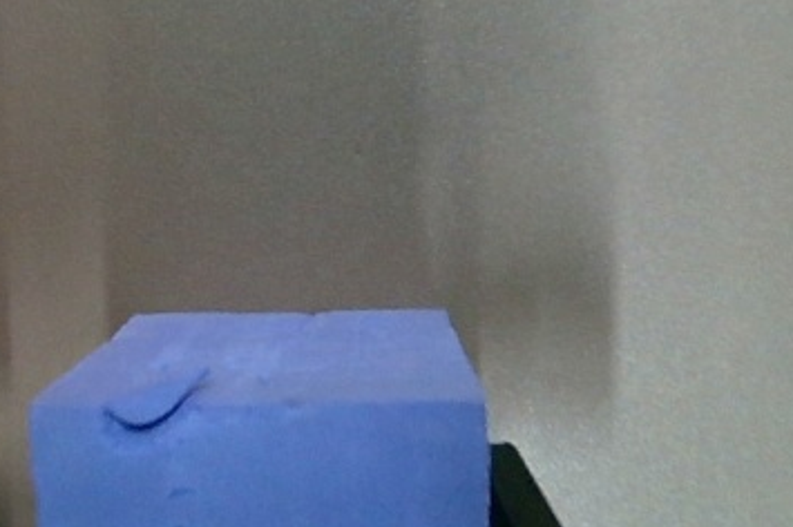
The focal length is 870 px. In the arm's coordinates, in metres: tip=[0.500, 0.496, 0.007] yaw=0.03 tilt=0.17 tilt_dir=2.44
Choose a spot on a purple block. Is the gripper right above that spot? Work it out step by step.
Purple block: at (262, 483)
Spot straight below the gripper: (218, 456)
Offset right in the picture ≈ 0.017 m
Offset up in the picture ≈ 0.018 m, after correcting for the viewing angle (in raw pixels, the point is below the landing spot)
Picture right, in the arm's axes = (cos(yaw), sin(yaw)) = (cos(0.03), sin(0.03)) = (1.000, 0.030)
Picture up, in the arm's axes = (-sin(yaw), cos(yaw)) = (-0.030, 1.000)
Move = offset right × picture right + offset up × picture up = 0.017 × (1.000, 0.030) + 0.018 × (-0.030, 1.000) = (0.016, 0.019) m
New position = tip + move = (0.500, 0.496) + (0.016, 0.019) = (0.516, 0.515) m
Distance to move = √(0.016² + 0.019²) = 0.025 m
Lined up (within 0.02 m)? 0.025 ≥ 0.02, so no
